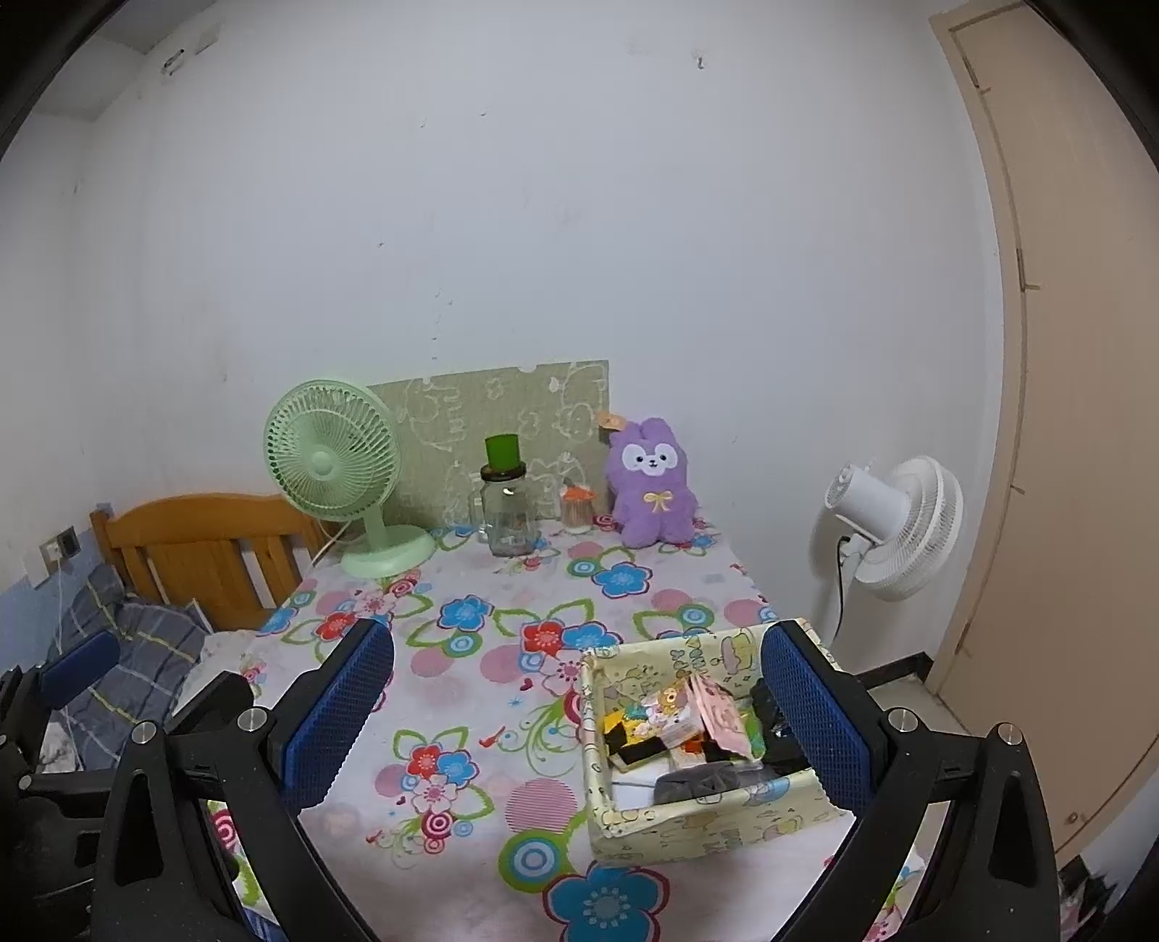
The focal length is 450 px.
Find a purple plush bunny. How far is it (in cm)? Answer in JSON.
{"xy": [645, 469], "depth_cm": 70.9}
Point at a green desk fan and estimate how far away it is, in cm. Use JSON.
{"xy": [332, 436], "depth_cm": 54.1}
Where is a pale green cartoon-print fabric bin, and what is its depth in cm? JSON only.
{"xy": [617, 675], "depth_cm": 34.3}
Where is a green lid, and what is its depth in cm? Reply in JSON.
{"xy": [500, 446], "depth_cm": 66.2}
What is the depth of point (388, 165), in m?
0.590
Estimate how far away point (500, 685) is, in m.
0.438
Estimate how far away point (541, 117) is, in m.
0.577
